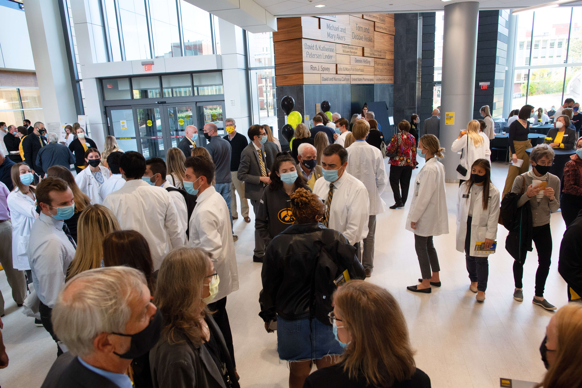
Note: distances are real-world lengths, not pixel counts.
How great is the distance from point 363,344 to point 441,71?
14113 millimetres

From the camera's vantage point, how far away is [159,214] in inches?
114

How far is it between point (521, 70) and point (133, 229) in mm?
19922

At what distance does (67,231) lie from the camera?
104 inches

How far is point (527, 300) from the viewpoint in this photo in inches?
139

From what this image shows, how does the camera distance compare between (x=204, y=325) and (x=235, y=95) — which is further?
(x=235, y=95)

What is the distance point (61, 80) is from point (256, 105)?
7350 millimetres

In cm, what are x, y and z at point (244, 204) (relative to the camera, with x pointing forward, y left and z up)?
(633, 83, -19)

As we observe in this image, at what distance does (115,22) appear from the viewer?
1243 centimetres

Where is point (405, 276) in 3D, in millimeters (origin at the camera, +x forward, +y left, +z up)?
(4180, -1340, -964)

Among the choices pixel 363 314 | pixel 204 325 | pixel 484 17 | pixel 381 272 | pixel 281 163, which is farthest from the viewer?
pixel 484 17

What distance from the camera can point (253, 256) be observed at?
4.79 meters

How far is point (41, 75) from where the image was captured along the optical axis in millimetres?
12766

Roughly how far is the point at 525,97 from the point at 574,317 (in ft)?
65.3

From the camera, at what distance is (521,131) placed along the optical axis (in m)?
7.11

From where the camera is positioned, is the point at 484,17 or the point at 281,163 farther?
the point at 484,17

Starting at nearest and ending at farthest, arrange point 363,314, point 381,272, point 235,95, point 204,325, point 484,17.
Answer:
point 363,314 < point 204,325 < point 381,272 < point 235,95 < point 484,17

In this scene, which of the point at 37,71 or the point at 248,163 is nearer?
the point at 248,163

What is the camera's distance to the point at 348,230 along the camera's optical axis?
2.90 m

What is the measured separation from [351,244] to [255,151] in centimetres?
254

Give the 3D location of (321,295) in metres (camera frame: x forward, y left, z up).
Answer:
(2.04, -0.17, -0.58)

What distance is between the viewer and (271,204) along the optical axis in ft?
10.6

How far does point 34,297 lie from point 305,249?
96.7 inches
